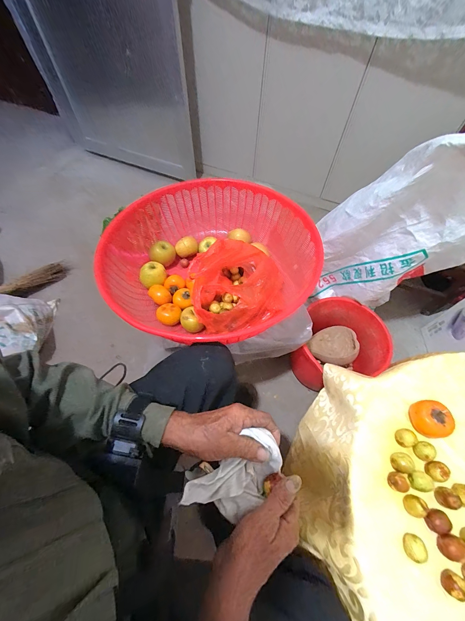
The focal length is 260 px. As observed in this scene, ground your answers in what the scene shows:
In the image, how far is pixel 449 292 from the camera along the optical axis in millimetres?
1028

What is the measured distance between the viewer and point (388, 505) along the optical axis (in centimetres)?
40.8

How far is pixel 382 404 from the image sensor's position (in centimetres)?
46.6

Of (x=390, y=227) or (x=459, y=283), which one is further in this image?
(x=459, y=283)

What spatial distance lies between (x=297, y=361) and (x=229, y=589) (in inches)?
27.06

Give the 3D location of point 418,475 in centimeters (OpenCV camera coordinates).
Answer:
(29.0, 25.7, 39.9)

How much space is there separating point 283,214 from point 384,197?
28.6 cm

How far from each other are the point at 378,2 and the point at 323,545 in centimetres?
145.6

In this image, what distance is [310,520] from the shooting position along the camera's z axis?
0.452 meters

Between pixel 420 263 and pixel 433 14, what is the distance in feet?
2.557

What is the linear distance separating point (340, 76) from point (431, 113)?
415 millimetres

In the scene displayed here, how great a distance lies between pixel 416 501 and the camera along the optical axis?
38.2 centimetres

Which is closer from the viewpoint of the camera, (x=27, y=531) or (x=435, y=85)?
(x=27, y=531)

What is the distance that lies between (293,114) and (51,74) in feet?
3.586

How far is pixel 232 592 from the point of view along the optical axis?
25.0 cm

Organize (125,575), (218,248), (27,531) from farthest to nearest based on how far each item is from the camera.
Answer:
(218,248) → (125,575) → (27,531)

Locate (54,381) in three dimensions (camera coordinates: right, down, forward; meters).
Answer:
(-0.222, 0.089, 0.318)

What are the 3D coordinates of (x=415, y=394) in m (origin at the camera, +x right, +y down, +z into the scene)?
(0.347, 0.159, 0.486)

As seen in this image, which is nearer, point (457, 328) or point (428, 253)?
point (428, 253)

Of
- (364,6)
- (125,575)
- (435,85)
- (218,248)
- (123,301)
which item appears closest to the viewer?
(125,575)

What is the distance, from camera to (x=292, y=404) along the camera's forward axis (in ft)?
2.894

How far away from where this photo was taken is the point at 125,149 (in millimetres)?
1661

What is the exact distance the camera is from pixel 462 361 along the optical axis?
0.520 meters
